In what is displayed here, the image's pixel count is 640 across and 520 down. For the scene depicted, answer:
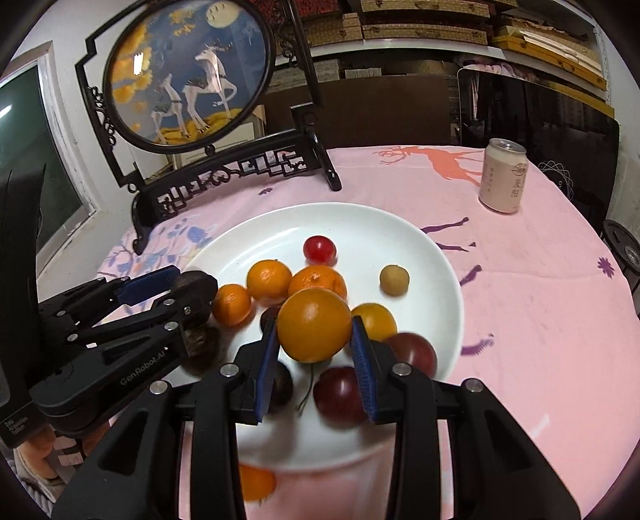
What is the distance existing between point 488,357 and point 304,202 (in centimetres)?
30.3

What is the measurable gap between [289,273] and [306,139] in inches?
10.92

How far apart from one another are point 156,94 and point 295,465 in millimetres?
485

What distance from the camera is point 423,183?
33.7 centimetres

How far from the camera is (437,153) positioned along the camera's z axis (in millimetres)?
411

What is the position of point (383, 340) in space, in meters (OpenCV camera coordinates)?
(0.040, 0.046, 0.138)

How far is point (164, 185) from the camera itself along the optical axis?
0.377 metres

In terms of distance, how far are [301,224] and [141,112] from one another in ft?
1.130

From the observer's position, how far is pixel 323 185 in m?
0.386

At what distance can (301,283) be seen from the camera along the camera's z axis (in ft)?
0.608

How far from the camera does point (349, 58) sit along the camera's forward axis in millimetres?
790

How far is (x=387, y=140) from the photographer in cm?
92.6

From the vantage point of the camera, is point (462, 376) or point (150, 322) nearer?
point (150, 322)

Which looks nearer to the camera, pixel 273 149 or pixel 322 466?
pixel 322 466

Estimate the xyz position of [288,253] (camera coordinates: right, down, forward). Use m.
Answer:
(-0.030, -0.010, 0.263)

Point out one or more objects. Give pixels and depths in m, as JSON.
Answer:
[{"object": "pink tablecloth", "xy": [520, 300], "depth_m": 0.164}, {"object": "large orange fruit", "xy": [314, 324], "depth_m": 0.105}, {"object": "red cherry tomato", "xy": [319, 249], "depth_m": 0.225}, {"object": "small tan fruit", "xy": [394, 280], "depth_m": 0.189}]

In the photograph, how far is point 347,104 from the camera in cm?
87.6

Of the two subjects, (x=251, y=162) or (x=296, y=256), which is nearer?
(x=296, y=256)
